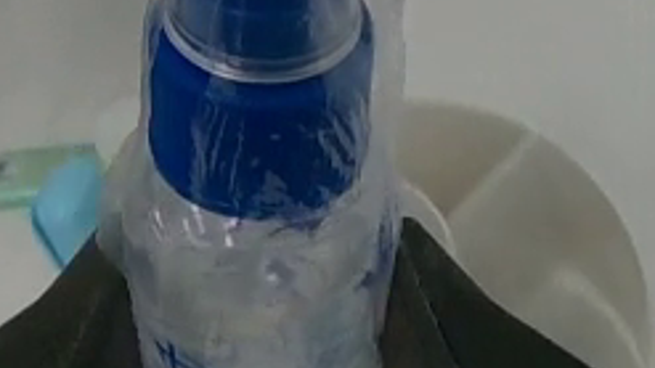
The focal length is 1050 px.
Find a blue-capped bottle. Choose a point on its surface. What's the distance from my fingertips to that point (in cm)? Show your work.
Where the fingertips would meet: pixel (265, 249), depth ≈ 14.9 cm
Blue-capped bottle: pixel (261, 218), depth ≈ 10.6 cm
Forward = object depth - fingertip depth = 10.6 - 14.9 = -4.3 cm
Right of the fingertips ≈ 0.0 cm
Down from the fingertips ≈ -0.9 cm
Straight-line distance = √(forward² + right² + down²) = √((-4.3)² + 0.0² + (-0.9)²) = 4.4 cm
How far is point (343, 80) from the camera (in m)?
0.10
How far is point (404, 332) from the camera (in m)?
0.12
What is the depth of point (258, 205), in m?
0.10
